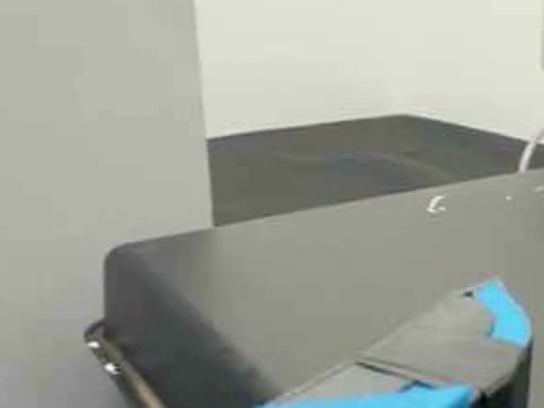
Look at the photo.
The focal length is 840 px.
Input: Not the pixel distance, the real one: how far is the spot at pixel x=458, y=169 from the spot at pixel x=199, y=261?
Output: ~75.7 cm
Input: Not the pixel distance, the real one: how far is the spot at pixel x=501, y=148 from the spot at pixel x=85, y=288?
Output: ~86.3 cm
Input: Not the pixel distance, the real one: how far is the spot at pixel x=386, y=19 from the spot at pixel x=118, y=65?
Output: ~108.7 cm
